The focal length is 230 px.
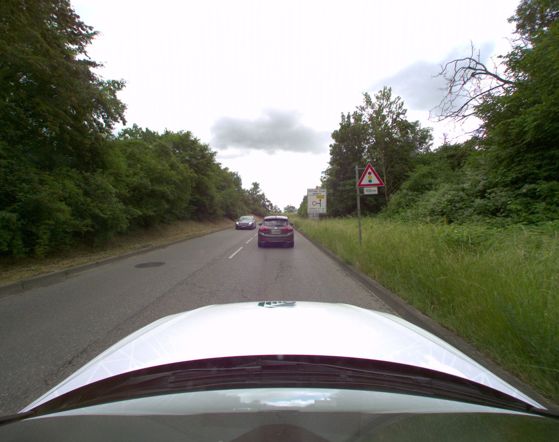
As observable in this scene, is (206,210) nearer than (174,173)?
No

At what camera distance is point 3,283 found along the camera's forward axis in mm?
4729

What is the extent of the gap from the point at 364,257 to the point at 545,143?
38.0ft

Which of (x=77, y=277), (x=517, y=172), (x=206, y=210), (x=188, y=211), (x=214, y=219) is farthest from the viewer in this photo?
(x=214, y=219)

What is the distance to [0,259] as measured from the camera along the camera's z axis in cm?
612

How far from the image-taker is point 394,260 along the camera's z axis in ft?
14.4

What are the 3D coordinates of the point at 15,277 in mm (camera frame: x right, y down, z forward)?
(-6061, 1285, 5275)

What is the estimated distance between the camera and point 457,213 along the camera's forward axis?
11472 millimetres

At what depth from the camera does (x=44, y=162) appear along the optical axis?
8447 mm

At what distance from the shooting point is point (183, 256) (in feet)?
28.6

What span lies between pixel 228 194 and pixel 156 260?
24906 mm

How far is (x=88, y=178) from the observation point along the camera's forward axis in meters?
8.97

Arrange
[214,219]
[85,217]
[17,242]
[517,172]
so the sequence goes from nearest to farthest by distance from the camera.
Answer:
[17,242], [85,217], [517,172], [214,219]

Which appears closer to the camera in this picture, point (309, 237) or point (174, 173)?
point (174, 173)

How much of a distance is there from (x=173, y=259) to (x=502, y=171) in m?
13.8

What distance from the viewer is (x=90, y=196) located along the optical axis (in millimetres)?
8815

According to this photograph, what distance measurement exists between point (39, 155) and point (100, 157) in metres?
2.08

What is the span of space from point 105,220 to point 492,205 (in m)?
16.2

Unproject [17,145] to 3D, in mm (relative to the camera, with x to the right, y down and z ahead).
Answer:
(-8195, -2339, 7018)

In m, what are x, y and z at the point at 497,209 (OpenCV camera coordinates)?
(9.29, -0.50, 10.24)

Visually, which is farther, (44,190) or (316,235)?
(316,235)

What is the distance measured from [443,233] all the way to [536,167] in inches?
283

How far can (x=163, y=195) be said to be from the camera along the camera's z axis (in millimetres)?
12750
